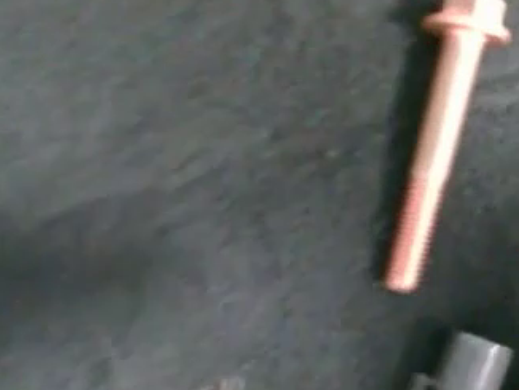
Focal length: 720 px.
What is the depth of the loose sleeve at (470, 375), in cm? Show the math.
Physical size: about 1.6 cm
Edge pixels: (440, 364), (501, 387)
Apparent size = sqrt((501 - 440)^2 + (387 - 364)^2) = 65 px
Depth = focal length * physical size / apparent size = 720 * 1.6 / 65 = 17.7 cm
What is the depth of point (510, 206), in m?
0.18
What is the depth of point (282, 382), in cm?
18.3
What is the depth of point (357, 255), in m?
0.18
